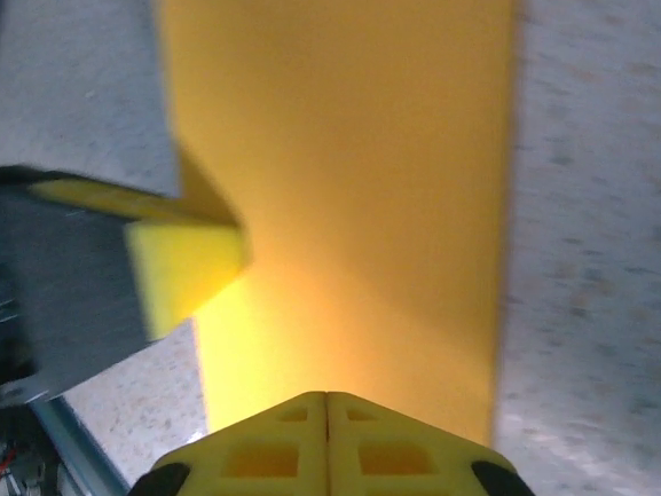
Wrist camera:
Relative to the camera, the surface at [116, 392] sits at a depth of 27.3 cm.
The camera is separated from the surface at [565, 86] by 10.6 cm.
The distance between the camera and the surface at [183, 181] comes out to 16.1 cm.
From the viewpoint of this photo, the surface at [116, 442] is 27.6 cm away.
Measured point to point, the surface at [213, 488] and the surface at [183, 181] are 12.2 cm apart.
